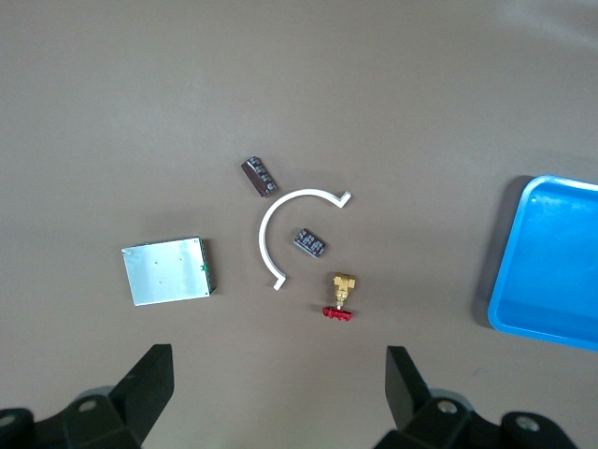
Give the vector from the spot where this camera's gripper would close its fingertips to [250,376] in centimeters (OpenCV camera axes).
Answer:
(-8.2, 20.4, 48.5)

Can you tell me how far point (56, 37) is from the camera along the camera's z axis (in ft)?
1.874

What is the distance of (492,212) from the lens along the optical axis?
1.958 ft

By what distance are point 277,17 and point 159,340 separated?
577mm

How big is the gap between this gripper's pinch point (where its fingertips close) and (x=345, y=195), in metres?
0.439

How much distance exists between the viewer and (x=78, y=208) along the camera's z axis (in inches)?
24.06

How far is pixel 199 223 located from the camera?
0.611 metres

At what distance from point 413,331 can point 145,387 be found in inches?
22.71

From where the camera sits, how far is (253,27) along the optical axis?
0.563m

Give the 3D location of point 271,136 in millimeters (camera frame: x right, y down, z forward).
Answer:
(-50, -150, 587)

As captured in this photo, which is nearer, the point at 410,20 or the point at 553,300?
the point at 410,20

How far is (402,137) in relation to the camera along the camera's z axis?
0.582 m

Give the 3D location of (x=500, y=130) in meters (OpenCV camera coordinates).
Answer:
(0.319, -0.157, 0.577)

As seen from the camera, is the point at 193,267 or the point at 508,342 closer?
the point at 193,267

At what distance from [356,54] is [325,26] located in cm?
6.4

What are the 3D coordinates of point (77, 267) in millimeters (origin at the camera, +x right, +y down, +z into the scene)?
(-392, 67, 626)

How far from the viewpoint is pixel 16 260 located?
2.055 ft

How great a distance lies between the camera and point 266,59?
56.9 cm

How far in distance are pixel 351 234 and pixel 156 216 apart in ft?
1.084

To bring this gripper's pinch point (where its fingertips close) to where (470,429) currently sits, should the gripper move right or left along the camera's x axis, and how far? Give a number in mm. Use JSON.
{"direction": "right", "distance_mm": 56}

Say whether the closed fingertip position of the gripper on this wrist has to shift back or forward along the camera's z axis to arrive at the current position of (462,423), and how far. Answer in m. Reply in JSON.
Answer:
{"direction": "back", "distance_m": 0.067}

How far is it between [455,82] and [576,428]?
64.8cm

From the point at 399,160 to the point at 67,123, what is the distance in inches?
21.55

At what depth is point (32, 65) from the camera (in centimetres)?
57.8
